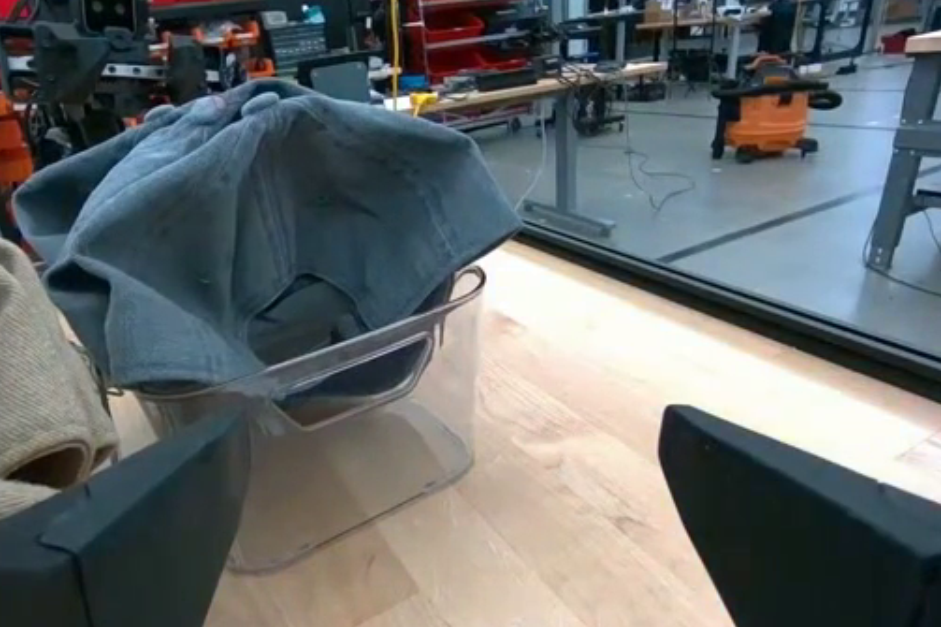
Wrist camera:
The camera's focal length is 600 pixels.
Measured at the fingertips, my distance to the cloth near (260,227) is 20.4 cm.
